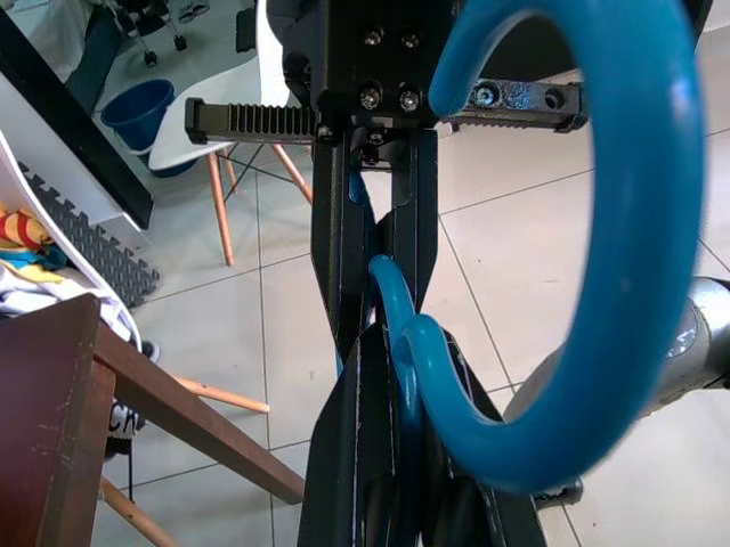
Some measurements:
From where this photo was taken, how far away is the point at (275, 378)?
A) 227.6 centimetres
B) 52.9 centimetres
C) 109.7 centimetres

C)

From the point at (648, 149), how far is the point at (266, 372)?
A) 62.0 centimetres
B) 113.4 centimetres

B)

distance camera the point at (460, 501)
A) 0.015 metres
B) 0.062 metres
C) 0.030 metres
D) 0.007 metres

B)

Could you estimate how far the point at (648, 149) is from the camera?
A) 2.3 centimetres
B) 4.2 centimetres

B)

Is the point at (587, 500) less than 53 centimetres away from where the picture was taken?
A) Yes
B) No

B)

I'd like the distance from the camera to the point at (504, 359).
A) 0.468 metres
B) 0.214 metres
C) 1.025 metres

C)

